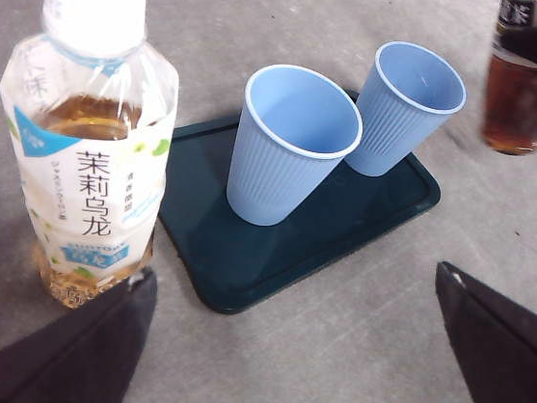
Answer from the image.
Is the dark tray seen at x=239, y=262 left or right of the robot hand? Left.
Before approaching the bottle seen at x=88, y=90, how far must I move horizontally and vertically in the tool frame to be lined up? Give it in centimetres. Left by 7.2 cm, then up by 4.5 cm.
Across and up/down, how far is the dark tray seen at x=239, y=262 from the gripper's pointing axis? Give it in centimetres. Left by 4.4 cm, then down by 10.7 cm.
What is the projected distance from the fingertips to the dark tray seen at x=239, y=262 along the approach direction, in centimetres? Approx. 17.9 cm.
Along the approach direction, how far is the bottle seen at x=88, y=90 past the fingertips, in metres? Approx. 0.045 m.
